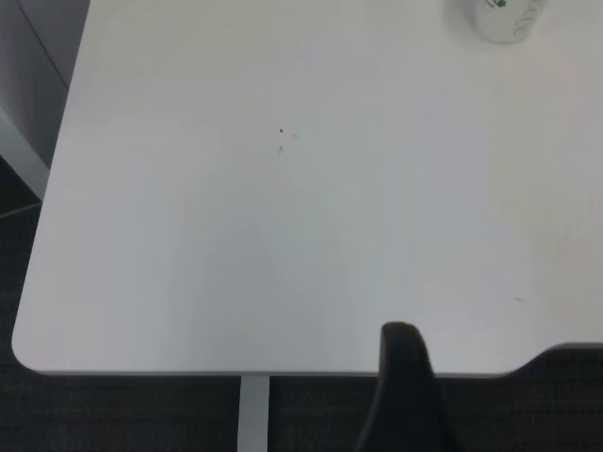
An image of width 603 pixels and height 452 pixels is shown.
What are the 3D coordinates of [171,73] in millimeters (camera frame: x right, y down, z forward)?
(-143, -167, 608)

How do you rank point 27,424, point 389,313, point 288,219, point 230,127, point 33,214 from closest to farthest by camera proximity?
point 389,313 < point 288,219 < point 230,127 < point 27,424 < point 33,214

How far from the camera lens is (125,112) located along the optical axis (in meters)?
0.588

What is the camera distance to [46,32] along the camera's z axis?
66.1cm

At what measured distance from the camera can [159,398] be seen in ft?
4.140

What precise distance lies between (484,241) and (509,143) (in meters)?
0.109

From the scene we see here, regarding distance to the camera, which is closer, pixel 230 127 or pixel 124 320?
pixel 124 320

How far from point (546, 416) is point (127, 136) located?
3.462 feet

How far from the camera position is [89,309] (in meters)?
0.499

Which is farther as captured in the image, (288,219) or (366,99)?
(366,99)

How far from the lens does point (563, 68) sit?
1.955 feet

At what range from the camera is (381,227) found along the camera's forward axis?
52.5cm

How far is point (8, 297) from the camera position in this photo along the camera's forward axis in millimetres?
1390

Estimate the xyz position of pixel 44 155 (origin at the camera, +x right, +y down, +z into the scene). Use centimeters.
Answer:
(-28.5, -8.4, 63.2)

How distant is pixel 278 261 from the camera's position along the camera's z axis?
0.513m

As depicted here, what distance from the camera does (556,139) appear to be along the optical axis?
55.9 centimetres

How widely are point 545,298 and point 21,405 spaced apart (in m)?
1.177

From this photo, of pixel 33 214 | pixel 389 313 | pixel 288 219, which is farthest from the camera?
pixel 33 214

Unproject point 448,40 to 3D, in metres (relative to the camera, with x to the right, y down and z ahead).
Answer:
(0.149, -0.205, 0.617)

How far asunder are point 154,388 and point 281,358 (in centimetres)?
88.7

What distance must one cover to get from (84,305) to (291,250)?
18.4 cm

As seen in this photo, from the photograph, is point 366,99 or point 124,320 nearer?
point 124,320
